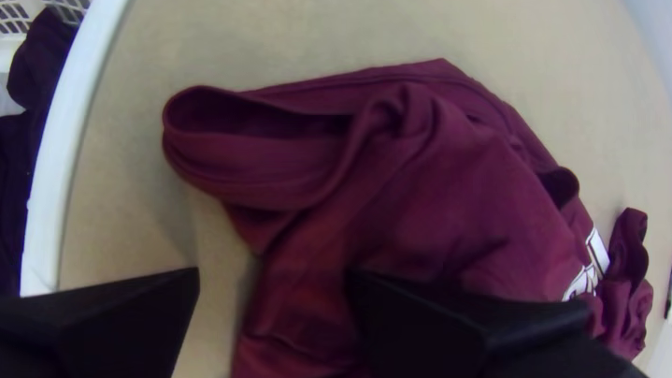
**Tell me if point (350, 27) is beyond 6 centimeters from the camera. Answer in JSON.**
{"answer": true}

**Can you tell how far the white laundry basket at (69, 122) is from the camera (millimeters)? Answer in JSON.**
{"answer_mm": 93}

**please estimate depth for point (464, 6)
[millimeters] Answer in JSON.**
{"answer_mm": 148}

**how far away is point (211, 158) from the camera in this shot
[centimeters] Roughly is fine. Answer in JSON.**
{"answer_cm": 9}

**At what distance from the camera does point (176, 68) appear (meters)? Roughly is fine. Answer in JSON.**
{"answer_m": 0.11}

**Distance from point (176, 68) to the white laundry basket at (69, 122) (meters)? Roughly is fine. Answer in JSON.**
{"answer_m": 0.05}

